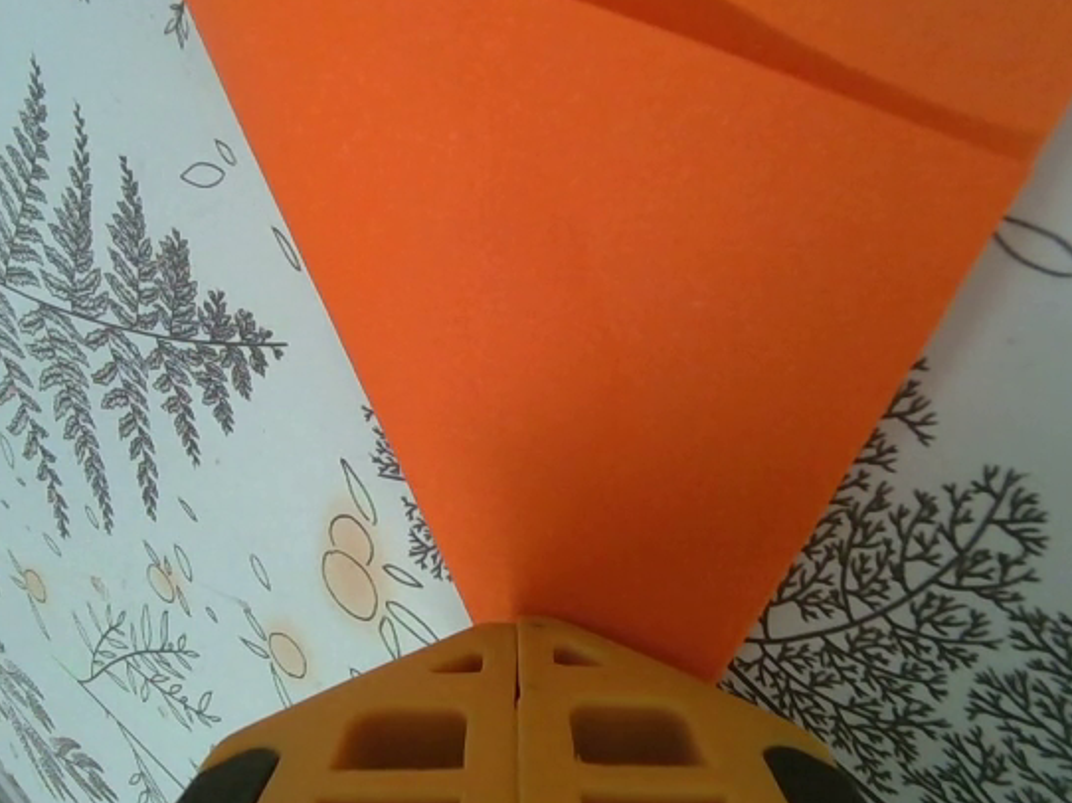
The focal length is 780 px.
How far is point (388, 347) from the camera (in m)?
0.090
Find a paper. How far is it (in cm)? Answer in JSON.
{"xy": [606, 248], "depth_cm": 7.1}
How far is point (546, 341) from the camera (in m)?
0.077
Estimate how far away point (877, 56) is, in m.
0.055
